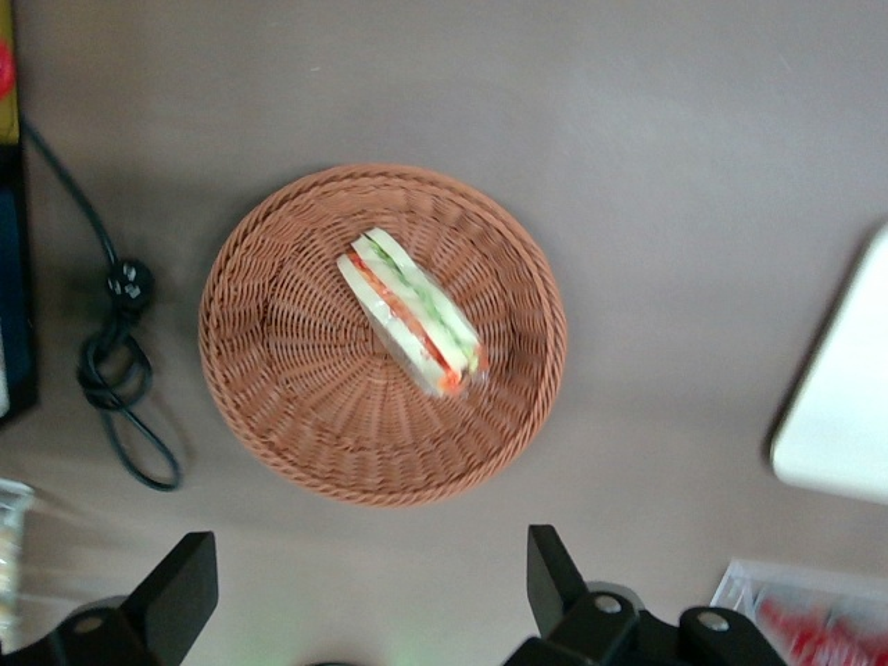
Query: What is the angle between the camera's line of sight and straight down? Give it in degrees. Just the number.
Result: 18
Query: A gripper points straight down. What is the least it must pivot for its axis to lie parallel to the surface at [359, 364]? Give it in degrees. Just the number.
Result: 87
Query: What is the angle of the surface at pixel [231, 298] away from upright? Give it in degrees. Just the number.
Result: 31
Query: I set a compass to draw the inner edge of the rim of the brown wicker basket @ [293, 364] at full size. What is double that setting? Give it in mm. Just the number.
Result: 273
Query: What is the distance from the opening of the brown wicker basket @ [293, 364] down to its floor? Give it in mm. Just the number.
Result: 43
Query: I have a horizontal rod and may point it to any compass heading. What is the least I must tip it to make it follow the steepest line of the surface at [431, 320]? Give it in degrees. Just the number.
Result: 46
